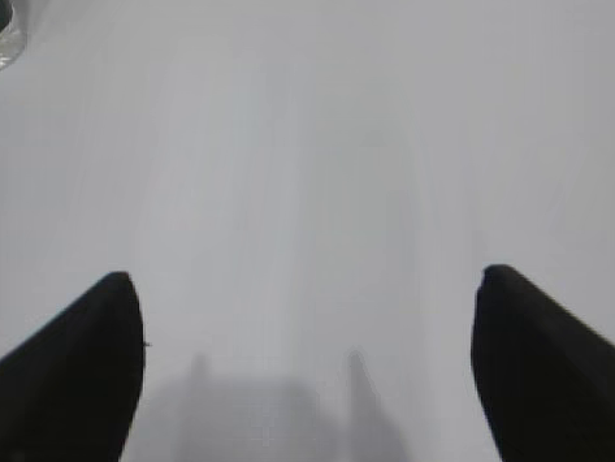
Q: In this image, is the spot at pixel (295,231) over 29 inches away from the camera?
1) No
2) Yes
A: 1)
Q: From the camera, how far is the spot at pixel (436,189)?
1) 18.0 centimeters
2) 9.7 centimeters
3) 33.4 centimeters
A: 3)
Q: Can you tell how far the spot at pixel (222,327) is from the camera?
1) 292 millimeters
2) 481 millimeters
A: 1)
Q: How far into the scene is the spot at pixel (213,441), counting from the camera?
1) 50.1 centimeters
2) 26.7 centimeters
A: 2)
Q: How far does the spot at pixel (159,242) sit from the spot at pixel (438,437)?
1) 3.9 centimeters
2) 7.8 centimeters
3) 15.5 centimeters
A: 3)
